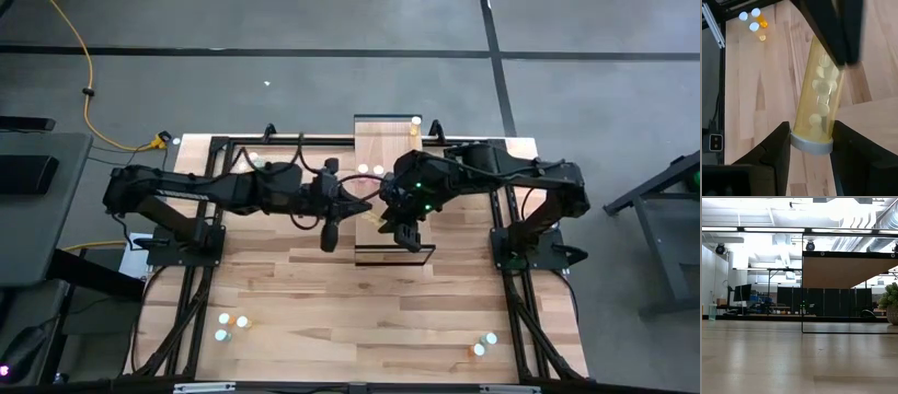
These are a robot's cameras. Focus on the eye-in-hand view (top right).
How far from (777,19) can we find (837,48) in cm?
52.6

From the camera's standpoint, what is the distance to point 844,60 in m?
0.086

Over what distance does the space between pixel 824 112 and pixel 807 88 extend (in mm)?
17

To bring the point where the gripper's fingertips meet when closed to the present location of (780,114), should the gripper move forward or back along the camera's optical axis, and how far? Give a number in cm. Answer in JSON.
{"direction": "forward", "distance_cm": 35.5}

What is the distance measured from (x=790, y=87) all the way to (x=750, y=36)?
239 millimetres

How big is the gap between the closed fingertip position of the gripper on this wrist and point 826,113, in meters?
0.016

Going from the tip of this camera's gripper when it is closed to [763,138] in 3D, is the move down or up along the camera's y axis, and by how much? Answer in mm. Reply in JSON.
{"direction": "down", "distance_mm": 88}

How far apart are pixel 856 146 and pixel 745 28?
60.3 centimetres

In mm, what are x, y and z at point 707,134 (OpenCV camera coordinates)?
(-238, 95, 445)

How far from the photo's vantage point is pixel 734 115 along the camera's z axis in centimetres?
50.2

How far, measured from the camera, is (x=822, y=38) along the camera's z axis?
0.087m

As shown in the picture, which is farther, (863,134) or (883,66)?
(883,66)

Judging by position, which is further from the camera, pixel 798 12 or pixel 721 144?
pixel 798 12

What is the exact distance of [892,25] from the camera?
444 millimetres

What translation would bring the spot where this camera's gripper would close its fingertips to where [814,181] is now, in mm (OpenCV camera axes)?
(25, 171, 293)

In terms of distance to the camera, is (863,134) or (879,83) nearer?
(863,134)

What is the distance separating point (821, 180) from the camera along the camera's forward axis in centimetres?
39.8

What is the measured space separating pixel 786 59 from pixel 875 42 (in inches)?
9.31

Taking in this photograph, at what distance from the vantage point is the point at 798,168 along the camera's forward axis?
0.418 meters

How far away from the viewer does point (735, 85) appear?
20.85 inches

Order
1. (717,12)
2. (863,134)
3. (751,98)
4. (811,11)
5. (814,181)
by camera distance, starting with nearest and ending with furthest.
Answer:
(811,11) → (863,134) → (814,181) → (751,98) → (717,12)

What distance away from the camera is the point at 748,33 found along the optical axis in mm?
573

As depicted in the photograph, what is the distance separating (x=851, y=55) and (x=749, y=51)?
20.32 inches

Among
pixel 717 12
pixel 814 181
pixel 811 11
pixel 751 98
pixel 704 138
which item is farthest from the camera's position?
pixel 717 12

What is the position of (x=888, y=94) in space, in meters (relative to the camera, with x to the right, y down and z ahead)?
(0.201, -0.008, 0.405)

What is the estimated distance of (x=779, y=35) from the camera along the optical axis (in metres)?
0.534

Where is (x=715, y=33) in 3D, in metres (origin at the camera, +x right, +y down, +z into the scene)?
(-0.278, -0.213, 0.571)
